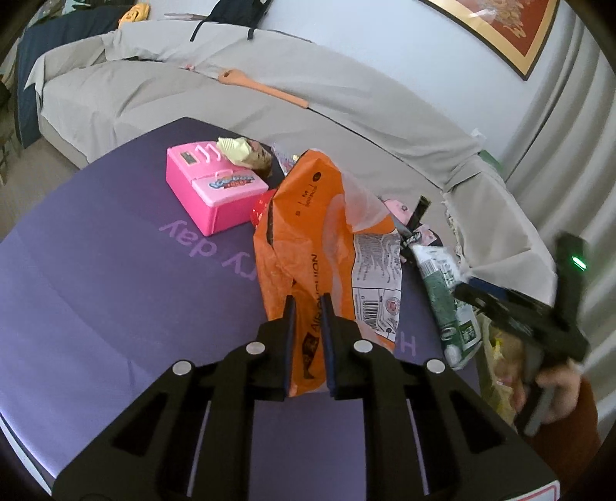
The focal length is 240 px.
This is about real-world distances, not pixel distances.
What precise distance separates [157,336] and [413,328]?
25.8 cm

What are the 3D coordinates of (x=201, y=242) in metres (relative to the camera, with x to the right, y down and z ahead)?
(-0.098, -0.004, 0.210)

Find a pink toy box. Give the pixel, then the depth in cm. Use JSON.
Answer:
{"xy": [216, 189], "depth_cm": 19.9}

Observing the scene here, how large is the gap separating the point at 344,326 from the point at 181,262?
15.8 cm

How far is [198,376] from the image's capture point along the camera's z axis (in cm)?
6.6

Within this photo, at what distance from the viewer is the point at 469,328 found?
0.773 feet

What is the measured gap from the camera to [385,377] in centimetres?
6.1

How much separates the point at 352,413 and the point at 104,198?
321 mm

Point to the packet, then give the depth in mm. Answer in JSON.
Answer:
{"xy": [443, 293], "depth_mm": 256}

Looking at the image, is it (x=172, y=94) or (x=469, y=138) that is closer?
(x=172, y=94)

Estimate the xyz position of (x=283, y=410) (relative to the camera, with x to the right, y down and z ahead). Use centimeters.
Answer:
(-1.5, 11.7, 13.9)

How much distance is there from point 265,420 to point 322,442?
0.05 m

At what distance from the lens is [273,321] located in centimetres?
9.5

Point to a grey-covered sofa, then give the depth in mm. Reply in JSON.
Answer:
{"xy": [270, 116], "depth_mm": 598}

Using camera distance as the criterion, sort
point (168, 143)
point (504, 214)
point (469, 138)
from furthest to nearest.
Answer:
point (469, 138) > point (504, 214) > point (168, 143)

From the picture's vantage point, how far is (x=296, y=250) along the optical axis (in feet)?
0.40

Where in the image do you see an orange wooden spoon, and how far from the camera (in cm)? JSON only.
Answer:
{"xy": [262, 87], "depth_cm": 79.0}

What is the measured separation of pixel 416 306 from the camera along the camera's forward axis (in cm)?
27.1

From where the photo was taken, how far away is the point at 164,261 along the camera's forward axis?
7.05 inches

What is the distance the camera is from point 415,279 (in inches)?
12.13

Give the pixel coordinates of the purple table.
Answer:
(96, 289)

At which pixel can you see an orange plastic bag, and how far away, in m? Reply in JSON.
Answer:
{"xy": [308, 216], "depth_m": 0.128}

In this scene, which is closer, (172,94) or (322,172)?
(322,172)
